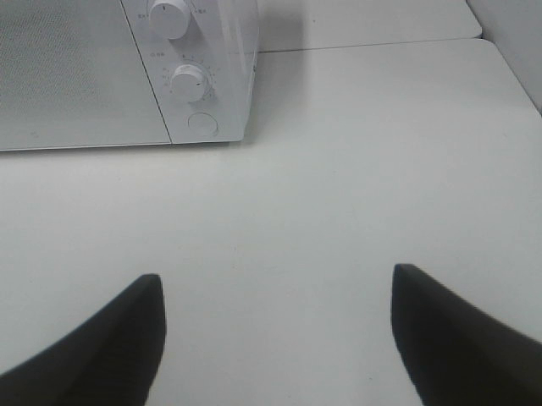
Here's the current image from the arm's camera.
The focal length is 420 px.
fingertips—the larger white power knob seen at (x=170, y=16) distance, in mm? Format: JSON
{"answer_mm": 363}
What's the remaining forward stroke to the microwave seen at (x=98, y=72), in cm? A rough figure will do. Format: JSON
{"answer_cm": 39}
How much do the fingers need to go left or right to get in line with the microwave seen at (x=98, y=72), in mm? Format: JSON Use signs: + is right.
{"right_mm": -186}
